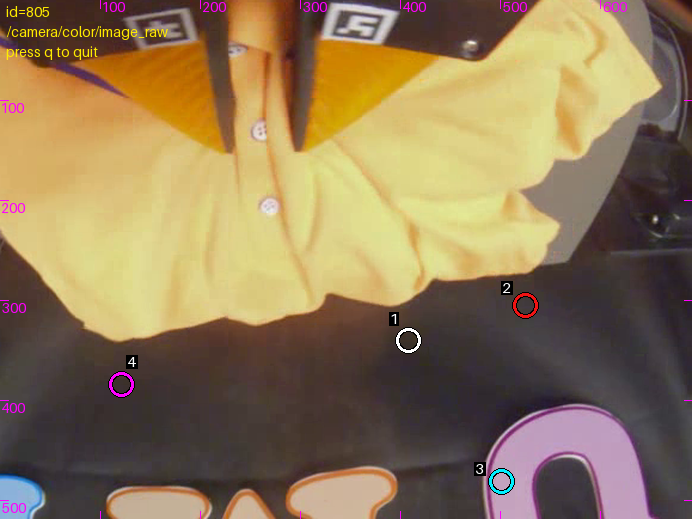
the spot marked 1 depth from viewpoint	488 millimeters
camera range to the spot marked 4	425 millimeters
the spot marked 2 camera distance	531 millimeters
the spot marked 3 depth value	351 millimeters
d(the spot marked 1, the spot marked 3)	236 millimeters
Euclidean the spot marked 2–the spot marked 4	578 millimeters
